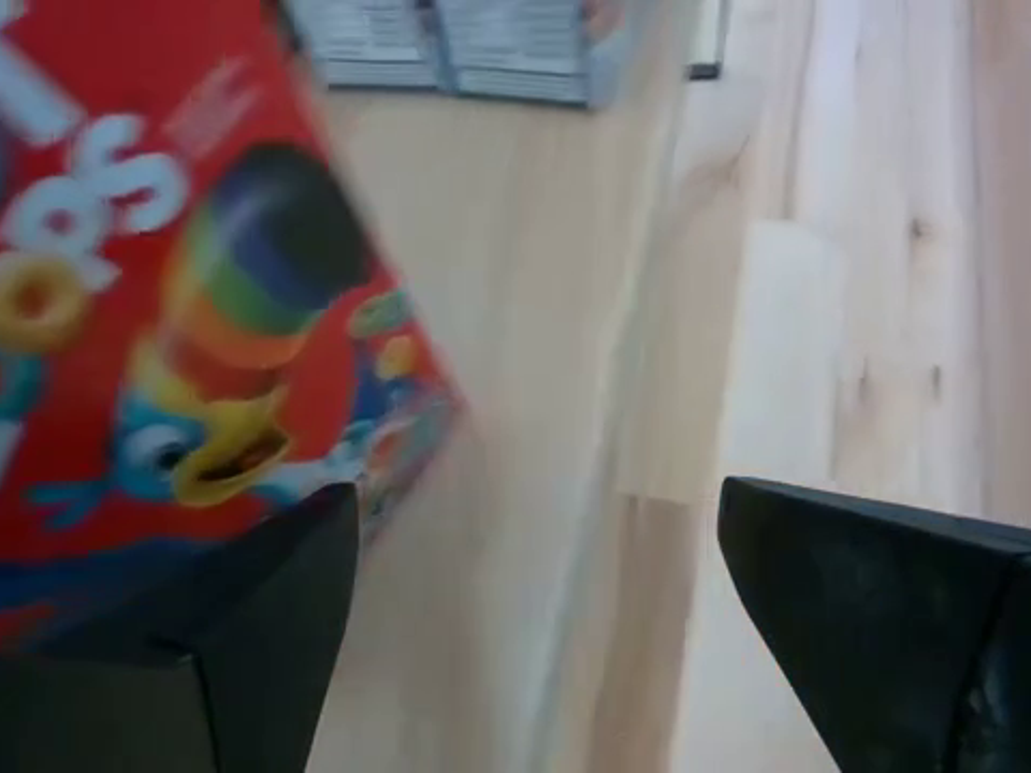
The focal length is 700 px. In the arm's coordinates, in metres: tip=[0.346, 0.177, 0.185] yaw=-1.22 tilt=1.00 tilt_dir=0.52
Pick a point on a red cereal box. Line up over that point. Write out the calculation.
Red cereal box: at (106, 353)
Going straight down, the gripper lands at: (565, 580)
Error right in the picture: about -0.037 m
Error up in the picture: about -0.001 m
Picture right, in the arm's axes = (cos(yaw), sin(yaw)) = (cos(-1.22), sin(-1.22)) = (0.344, -0.939)
Picture up, in the arm's axes = (-sin(yaw), cos(yaw)) = (0.939, 0.344)
Move = error right * picture right + error up * picture up = -0.037 * (0.344, -0.939) + (-0.001) * (0.939, 0.344) = (-0.014, 0.034) m
New position = tip + move = (0.346, 0.177) + (-0.014, 0.034) = (0.332, 0.211) m
Length of the move = sqrt((-0.014)^2 + 0.034^2) = 0.037 m
Lined up before moving (within 0.02 m)? 0.037 >= 0.02, so no
